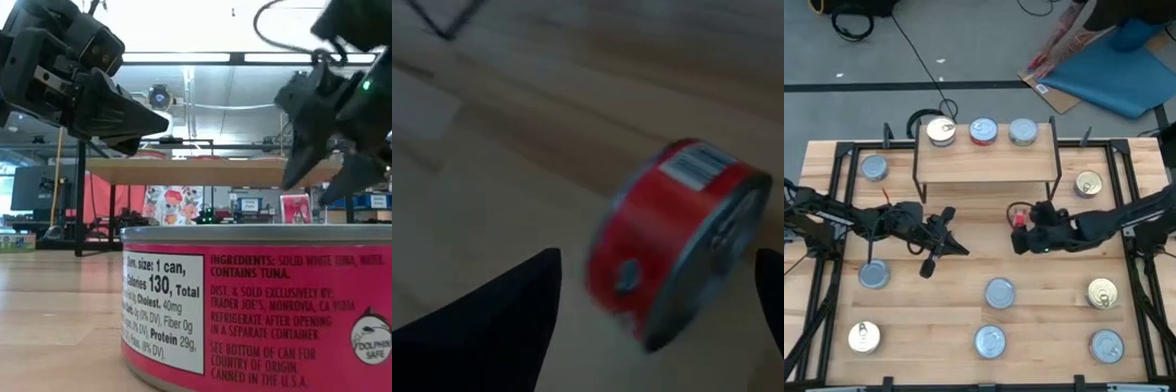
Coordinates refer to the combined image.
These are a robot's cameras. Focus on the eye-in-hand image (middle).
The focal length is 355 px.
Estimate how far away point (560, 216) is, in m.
0.219
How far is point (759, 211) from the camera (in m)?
0.158
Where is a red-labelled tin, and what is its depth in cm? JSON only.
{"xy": [678, 242], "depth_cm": 11.3}
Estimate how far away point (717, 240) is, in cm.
12.8
